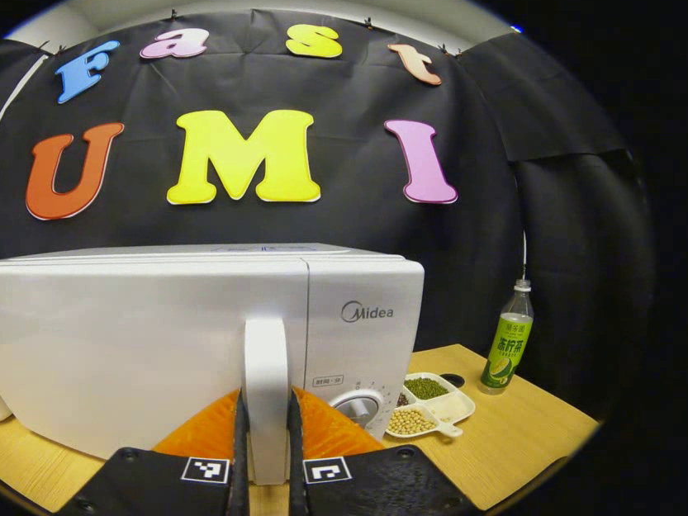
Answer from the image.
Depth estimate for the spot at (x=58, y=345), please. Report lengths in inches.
2.9 inches
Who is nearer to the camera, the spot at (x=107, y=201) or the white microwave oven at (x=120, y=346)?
the white microwave oven at (x=120, y=346)
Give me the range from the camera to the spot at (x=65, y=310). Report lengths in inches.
3.1 inches
